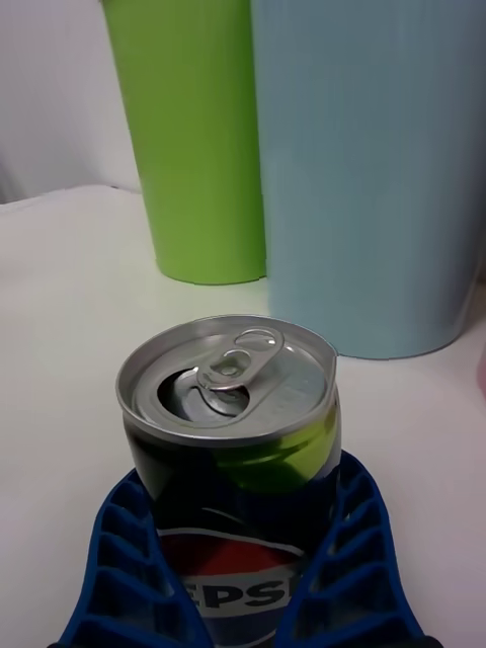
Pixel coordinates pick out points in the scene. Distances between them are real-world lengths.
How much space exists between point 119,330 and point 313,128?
0.20 meters

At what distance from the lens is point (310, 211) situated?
0.747ft

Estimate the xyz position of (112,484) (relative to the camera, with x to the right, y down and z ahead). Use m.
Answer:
(-0.062, 0.077, 0.194)

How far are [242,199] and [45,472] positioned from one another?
0.791ft

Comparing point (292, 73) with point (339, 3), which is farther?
point (292, 73)

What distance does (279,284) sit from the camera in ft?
0.92

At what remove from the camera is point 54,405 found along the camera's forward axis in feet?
0.81

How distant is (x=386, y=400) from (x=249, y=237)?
0.18 m

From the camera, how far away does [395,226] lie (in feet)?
0.69

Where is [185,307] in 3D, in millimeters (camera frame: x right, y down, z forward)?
(-45, -17, 340)

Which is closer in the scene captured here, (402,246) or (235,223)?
(402,246)

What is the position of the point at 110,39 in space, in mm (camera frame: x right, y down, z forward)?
(-96, -217, 296)

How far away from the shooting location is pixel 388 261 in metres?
0.22

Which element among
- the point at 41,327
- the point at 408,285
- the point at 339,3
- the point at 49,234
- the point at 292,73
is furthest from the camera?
the point at 49,234

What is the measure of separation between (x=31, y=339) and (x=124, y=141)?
1.591ft

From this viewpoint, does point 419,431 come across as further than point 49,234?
No

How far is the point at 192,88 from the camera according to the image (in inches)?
11.07

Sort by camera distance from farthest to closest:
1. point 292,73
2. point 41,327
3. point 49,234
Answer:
1. point 49,234
2. point 41,327
3. point 292,73

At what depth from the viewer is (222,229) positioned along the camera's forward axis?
34.0 cm

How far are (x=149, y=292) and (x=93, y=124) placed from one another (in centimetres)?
52.2

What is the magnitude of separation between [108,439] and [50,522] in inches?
1.98

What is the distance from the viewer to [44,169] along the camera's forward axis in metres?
1.01

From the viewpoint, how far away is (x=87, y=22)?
60.5cm
